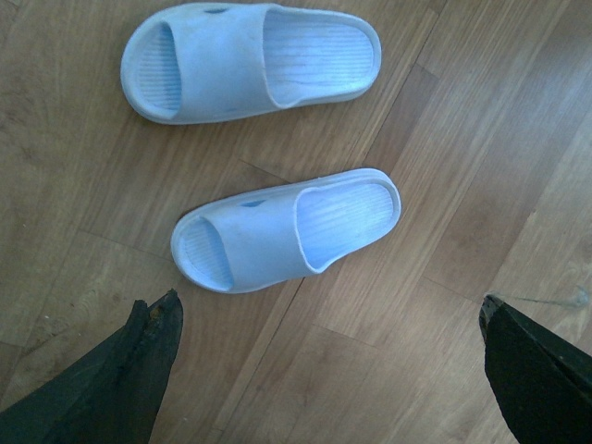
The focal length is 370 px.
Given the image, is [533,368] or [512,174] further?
[512,174]

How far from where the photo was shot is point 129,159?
1.114 feet

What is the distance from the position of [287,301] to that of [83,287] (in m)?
0.21

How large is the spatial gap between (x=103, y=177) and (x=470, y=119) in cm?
39.9

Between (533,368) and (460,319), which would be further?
(460,319)

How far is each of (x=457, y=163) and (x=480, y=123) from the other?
0.177 feet

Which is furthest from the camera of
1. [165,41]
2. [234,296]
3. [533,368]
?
[234,296]

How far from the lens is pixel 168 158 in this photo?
1.139 feet

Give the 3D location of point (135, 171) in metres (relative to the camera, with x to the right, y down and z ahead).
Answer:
(-0.149, -0.052, 0.343)

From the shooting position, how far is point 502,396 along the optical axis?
0.295ft

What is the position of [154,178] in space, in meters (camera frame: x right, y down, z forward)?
(-0.133, -0.046, 0.348)

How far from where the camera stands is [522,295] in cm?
50.0

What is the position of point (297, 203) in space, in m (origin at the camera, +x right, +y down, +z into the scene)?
(0.002, -0.022, 0.339)

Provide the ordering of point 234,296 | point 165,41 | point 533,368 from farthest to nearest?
point 234,296 > point 165,41 > point 533,368

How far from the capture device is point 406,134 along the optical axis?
40.9 centimetres

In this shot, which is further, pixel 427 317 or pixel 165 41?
pixel 427 317

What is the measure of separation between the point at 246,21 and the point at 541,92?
37.4cm

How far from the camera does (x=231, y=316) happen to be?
40.3 cm

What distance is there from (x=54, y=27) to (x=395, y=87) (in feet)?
1.05

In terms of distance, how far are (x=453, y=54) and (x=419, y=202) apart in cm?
16.7

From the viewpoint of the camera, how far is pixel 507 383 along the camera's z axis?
88 mm

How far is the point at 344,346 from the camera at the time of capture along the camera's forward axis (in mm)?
447

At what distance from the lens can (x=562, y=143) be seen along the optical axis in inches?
18.45
